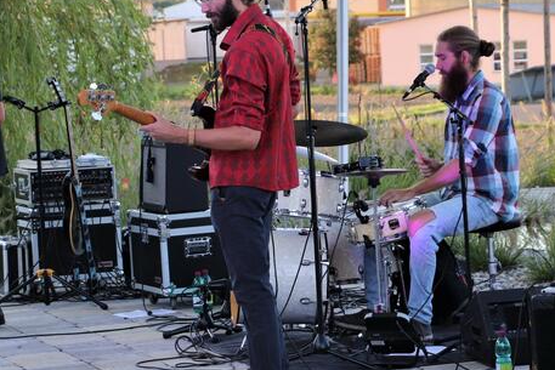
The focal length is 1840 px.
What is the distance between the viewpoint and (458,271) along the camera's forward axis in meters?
9.71

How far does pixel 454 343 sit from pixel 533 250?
9.07 feet

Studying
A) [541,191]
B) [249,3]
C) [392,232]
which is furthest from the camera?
[541,191]

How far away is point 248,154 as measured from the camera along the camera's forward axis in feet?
21.9

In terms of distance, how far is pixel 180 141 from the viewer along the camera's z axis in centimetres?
659

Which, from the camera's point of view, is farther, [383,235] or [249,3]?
[383,235]

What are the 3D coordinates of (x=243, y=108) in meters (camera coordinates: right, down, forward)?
(-0.12, -0.27, 6.53)

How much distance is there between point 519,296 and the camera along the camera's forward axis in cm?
838

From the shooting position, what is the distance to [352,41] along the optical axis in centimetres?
5718

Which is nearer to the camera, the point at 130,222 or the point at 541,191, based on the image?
the point at 130,222

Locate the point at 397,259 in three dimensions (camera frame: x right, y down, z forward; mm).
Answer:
(610, 376, 9346)

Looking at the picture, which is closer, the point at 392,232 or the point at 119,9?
the point at 392,232

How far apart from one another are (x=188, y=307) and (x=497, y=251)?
7.18 ft

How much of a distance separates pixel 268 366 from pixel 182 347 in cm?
235

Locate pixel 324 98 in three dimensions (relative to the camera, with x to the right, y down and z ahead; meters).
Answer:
(1.12, -2.04, 43.56)

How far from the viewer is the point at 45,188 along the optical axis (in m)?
11.4

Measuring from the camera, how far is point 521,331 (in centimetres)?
810

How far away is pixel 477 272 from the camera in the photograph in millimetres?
11637

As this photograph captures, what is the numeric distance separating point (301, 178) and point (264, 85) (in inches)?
115

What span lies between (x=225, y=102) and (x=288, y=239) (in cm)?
284

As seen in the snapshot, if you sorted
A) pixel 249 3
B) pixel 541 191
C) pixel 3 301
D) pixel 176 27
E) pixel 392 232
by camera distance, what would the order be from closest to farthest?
1. pixel 249 3
2. pixel 392 232
3. pixel 3 301
4. pixel 541 191
5. pixel 176 27

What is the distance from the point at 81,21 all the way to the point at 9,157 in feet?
4.72

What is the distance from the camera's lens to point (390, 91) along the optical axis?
137 ft
